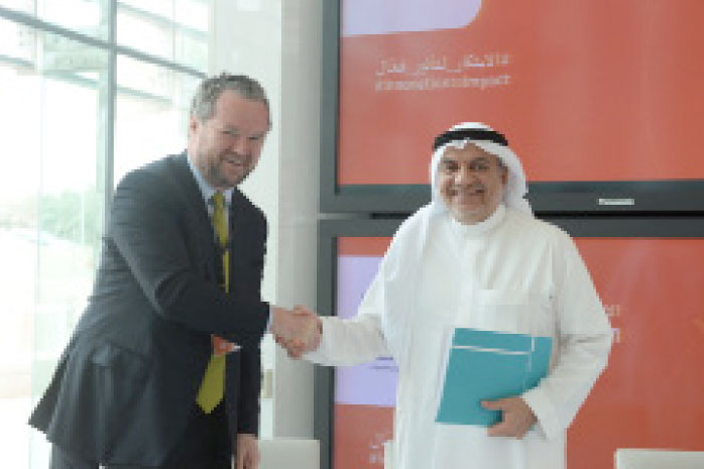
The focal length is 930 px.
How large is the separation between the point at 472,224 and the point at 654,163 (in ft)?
4.11

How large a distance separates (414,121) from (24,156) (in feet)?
12.5

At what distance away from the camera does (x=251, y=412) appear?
2914 mm

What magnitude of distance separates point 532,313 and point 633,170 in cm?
130

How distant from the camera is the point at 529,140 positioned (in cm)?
395

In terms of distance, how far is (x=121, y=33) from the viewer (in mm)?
7398

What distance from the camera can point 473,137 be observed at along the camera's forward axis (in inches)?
111

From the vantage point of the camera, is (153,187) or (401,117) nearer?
(153,187)

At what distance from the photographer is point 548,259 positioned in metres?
2.80

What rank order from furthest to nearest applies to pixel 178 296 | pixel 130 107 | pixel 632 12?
pixel 130 107, pixel 632 12, pixel 178 296

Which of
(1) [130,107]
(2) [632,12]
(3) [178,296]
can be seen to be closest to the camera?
(3) [178,296]

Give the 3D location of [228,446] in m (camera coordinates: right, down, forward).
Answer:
(-0.36, 0.62, 2.71)

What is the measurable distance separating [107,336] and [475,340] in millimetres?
1009

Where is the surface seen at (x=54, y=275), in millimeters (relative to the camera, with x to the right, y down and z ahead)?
(-2374, 330, 7399)

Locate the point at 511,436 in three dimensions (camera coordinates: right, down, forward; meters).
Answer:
(0.47, 0.59, 2.72)

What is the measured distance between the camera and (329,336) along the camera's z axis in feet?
10.1

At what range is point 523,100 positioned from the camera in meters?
3.95

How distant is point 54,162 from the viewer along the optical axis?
715 centimetres

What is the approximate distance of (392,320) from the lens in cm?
294

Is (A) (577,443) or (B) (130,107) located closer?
(A) (577,443)

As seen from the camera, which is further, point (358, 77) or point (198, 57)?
point (198, 57)

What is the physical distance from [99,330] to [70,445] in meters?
0.32

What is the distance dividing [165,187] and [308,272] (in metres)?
1.72
